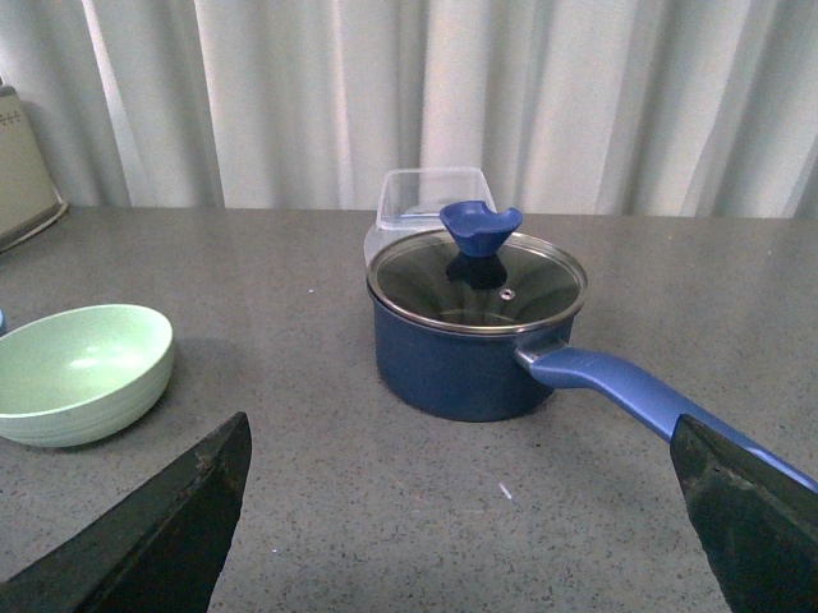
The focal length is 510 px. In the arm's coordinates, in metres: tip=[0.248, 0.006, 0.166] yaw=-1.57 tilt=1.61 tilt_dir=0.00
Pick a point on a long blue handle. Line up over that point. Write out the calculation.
Long blue handle: at (658, 414)
Going straight down, the gripper lands: below the picture
Gap right in the picture: about 0.109 m
Gap up in the picture: about 0.113 m
Picture right, in the arm's axes = (cos(yaw), sin(yaw)) = (cos(-1.57), sin(-1.57)) = (0.001, -1.000)
Picture up, in the arm's axes = (-sin(yaw), cos(yaw)) = (1.000, 0.001)
Move = gap right * picture right + gap up * picture up = 0.109 * (0.001, -1.000) + 0.113 * (1.000, 0.001) = (0.113, -0.109) m
Target = tip + move = (0.248, 0.006) + (0.113, -0.109) = (0.361, -0.103) m
Length of the move = sqrt(0.113^2 + (-0.109)^2) = 0.157 m
Already lined up (within 0.02 m)? 0.157 >= 0.02, so no
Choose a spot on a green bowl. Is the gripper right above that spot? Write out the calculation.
Green bowl: at (82, 372)
Going straight down, the gripper lands: below the picture
Gap right in the picture: about -0.276 m
Gap up in the picture: about 0.259 m
Picture right, in the arm's axes = (cos(yaw), sin(yaw)) = (cos(-1.57), sin(-1.57)) = (0.001, -1.000)
Picture up, in the arm's axes = (-sin(yaw), cos(yaw)) = (1.000, 0.001)
Move = gap right * picture right + gap up * picture up = -0.276 * (0.001, -1.000) + 0.259 * (1.000, 0.001) = (0.259, 0.276) m
Target = tip + move = (0.248, 0.006) + (0.259, 0.276) = (0.507, 0.282) m
Length of the move = sqrt(0.259^2 + 0.276^2) = 0.378 m
Lined up (within 0.02 m)? 0.378 >= 0.02, so no
